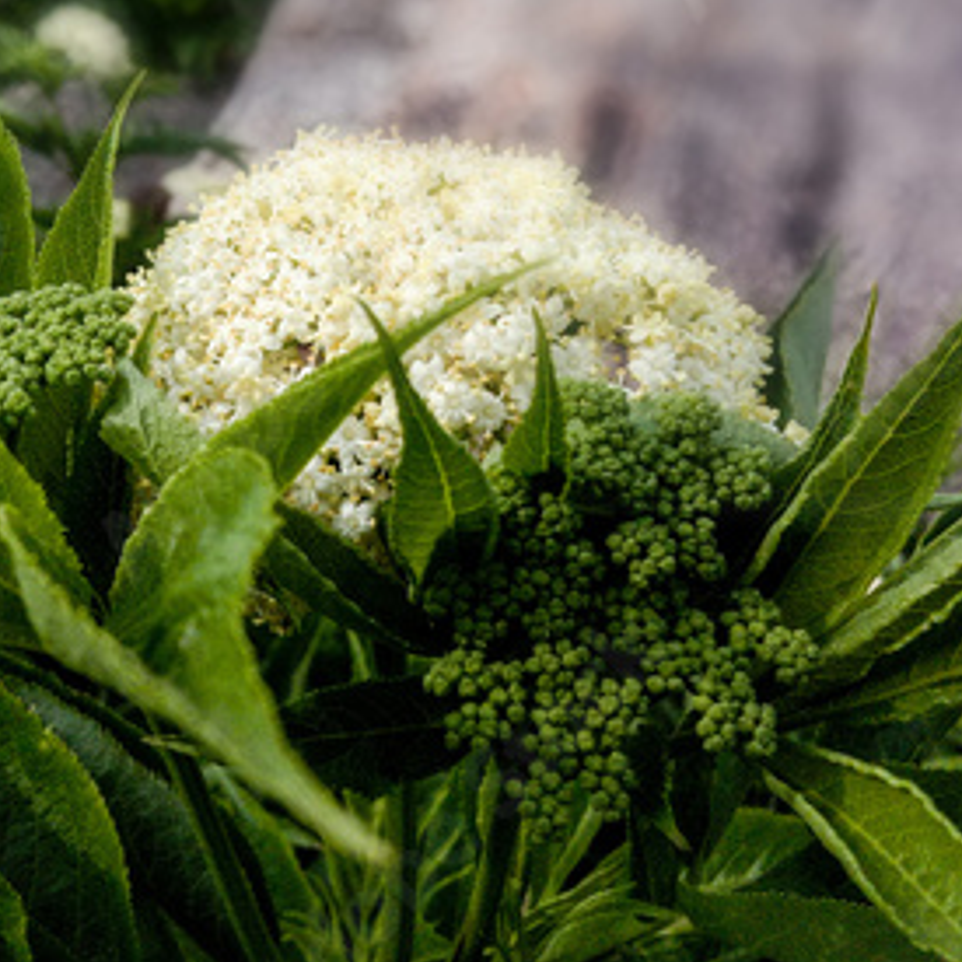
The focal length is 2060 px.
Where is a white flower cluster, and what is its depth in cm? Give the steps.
Position in the image: (411, 264)
Endpoints: (138, 292), (753, 313)
Size in the image = √((753 − 138)² + (313 − 292)²) = 615 px
Actual size ≈ 12.9 cm
Distance from the camera = focal length × actual size / size in the image = 2060 × 12.9 / 615 = 43.2 cm
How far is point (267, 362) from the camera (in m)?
0.424
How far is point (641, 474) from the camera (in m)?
0.367
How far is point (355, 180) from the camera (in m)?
0.450
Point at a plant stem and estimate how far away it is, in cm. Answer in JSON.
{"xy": [474, 914], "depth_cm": 41.7}
